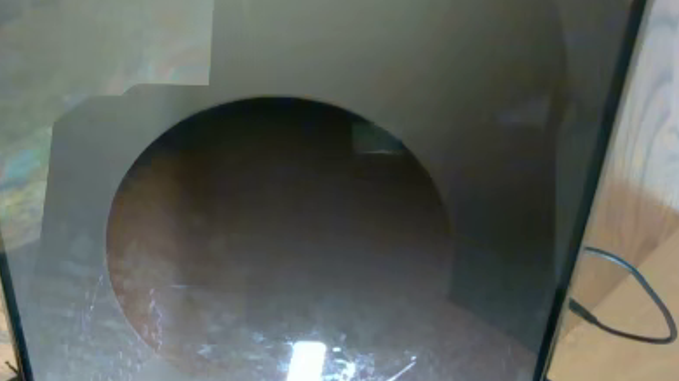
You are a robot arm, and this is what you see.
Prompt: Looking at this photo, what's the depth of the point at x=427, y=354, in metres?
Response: roughly 0.089 m

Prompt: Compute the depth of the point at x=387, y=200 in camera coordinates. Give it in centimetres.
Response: roughly 8.0 cm

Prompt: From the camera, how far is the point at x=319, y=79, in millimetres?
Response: roughly 73 mm

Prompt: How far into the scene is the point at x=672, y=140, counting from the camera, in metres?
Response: roughly 0.692 m

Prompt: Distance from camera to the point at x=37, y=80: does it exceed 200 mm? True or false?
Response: false

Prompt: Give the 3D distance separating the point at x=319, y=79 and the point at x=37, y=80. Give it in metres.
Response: roughly 0.036 m

